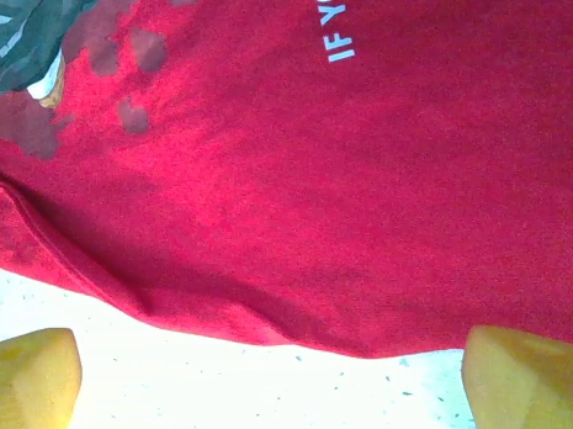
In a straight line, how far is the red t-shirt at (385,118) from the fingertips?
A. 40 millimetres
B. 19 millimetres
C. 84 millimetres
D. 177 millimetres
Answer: C
